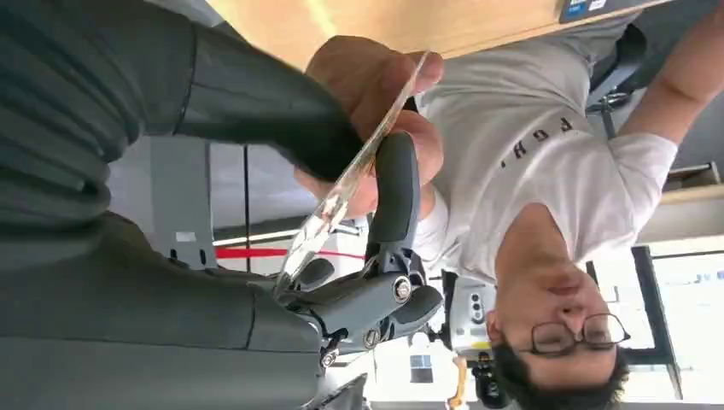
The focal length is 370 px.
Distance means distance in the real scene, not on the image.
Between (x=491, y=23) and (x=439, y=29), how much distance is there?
6.5cm

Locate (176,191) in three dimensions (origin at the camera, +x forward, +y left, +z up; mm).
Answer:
(1166, 591, 50)

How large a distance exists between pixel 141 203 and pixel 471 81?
99.8 centimetres

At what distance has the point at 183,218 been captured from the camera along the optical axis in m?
1.165

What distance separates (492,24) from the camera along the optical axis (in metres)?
0.456

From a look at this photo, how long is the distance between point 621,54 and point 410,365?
5.462 metres

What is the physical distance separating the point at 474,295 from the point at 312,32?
5.073ft

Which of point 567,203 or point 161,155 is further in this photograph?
point 161,155

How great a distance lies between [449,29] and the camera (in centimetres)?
45.8

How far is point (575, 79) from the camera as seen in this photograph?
69.9 centimetres

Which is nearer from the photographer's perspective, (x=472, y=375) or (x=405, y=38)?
(x=405, y=38)

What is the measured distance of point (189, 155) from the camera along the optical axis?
4.076 ft

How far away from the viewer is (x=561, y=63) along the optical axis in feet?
2.218

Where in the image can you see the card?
(354, 175)

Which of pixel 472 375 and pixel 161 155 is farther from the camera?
pixel 472 375

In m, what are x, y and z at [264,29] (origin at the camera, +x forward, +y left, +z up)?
(0.417, 0.112, 0.202)

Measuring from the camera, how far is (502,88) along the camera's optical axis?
2.150 feet

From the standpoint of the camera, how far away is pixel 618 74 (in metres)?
0.812
